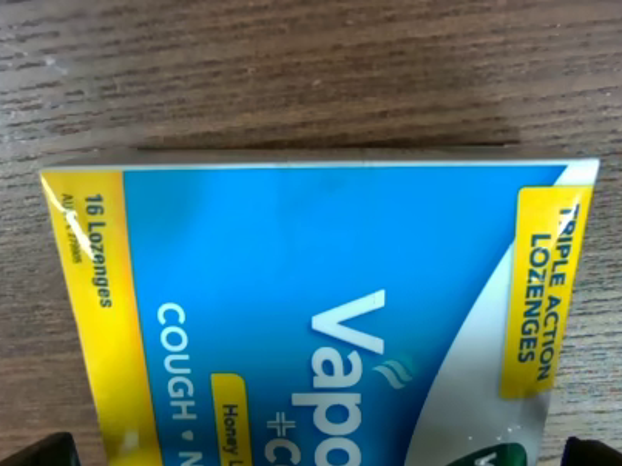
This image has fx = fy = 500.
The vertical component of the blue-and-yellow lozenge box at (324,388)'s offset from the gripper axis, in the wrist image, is 22 mm up.
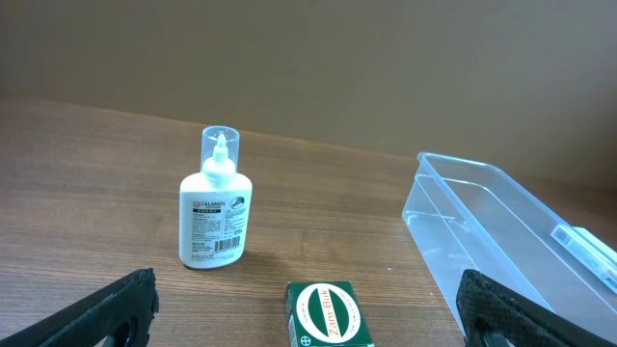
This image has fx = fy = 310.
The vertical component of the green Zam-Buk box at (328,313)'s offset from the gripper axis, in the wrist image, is 150 mm down.
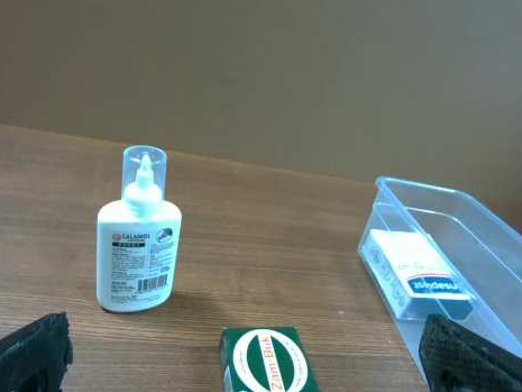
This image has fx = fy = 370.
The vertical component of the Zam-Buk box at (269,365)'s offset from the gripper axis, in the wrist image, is 149 mm down.
